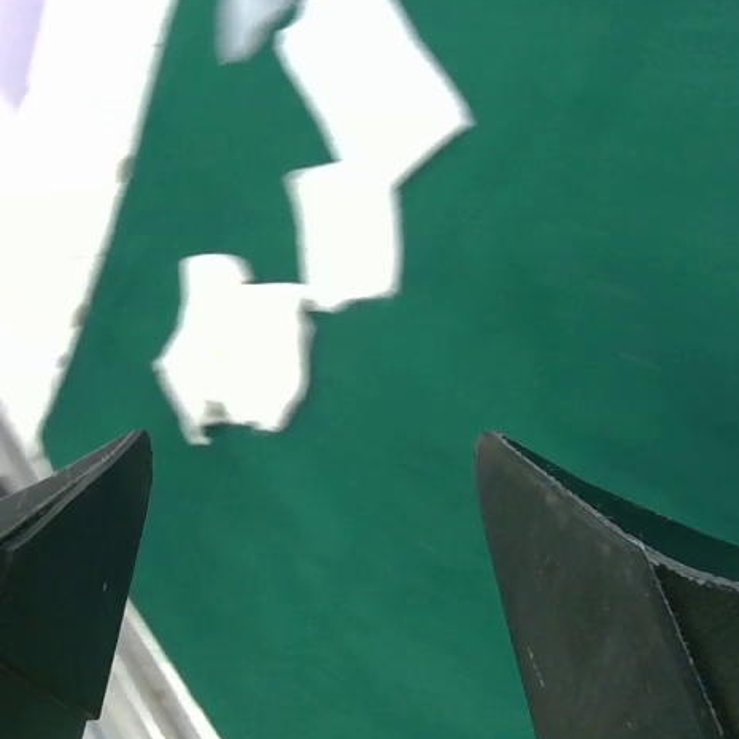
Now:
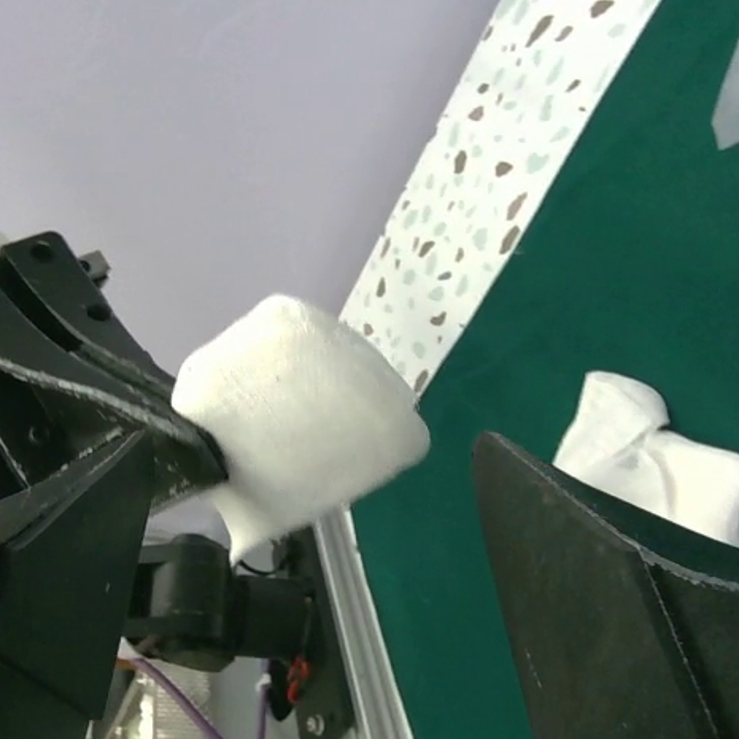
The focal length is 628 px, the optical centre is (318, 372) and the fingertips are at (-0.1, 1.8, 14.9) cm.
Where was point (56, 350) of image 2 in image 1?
out of view
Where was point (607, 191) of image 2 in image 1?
[173, 114]
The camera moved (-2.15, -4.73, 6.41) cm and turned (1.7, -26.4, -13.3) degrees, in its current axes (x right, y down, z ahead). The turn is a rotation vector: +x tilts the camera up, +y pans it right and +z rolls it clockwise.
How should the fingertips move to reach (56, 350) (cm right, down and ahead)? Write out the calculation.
Same point in image 1: out of view, so can't triangulate
Depth by eye ~ 18.2 cm
Right of the camera = (x - centre x) * depth / focal length = (56 - 318) * 18.2 / 628 = -7.6 cm
Down from the camera = (y - centre y) * depth / focal length = (350 - 372) * 18.2 / 628 = -0.6 cm
Offset = (right, down, depth) - fingertips = (-7.6, -0.6, 18.2) - (-0.1, 1.8, 14.9) = (-7.5, -2.4, 3.3) cm
Between the fingers? no
